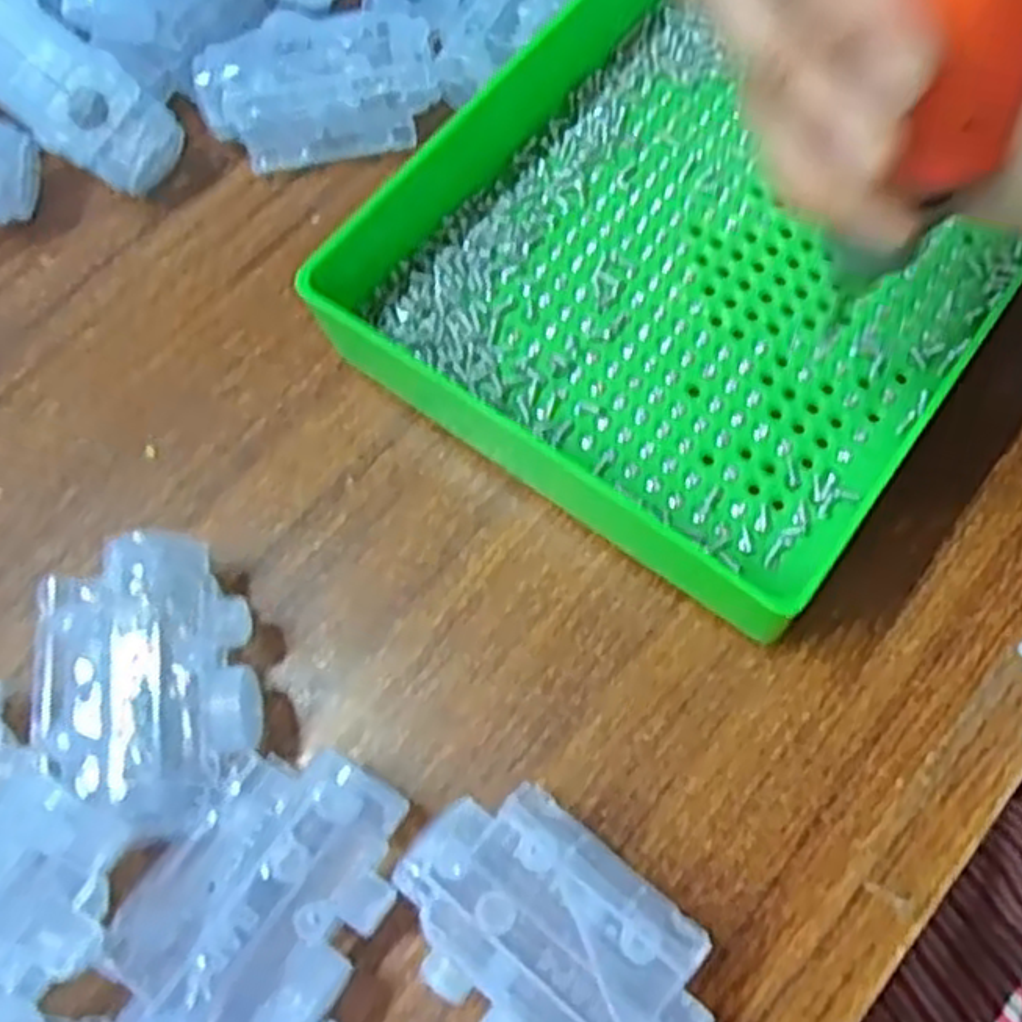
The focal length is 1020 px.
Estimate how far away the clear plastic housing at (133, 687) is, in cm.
23.8
